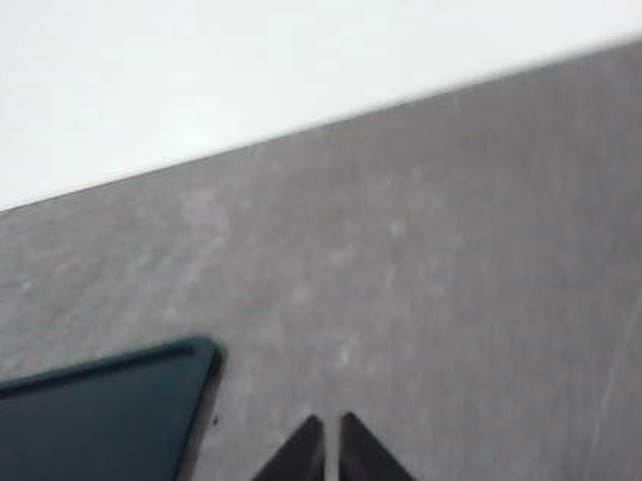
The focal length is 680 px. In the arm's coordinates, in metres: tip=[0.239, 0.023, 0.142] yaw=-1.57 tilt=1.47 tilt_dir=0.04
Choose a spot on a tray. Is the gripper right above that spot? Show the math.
Tray: pixel (17, 474)
Going straight down, the gripper lands: below the picture
Error right in the picture ≈ -0.218 m
Error up in the picture ≈ 0.176 m
Picture right, in the arm's axes = (cos(yaw), sin(yaw)) = (cos(-1.57), sin(-1.57)) = (0.001, -1.000)
Picture up, in the arm's axes = (-sin(yaw), cos(yaw)) = (1.000, 0.001)
Move = error right × picture right + error up × picture up = -0.218 × (0.001, -1.000) + 0.176 × (1.000, 0.001) = (0.176, 0.218) m
New position = tip + move = (0.239, 0.023) + (0.176, 0.218) = (0.415, 0.241) m
Distance to move = √(0.176² + 0.218²) = 0.280 m
Lined up (within 0.02 m)? 0.280 ≥ 0.02, so no
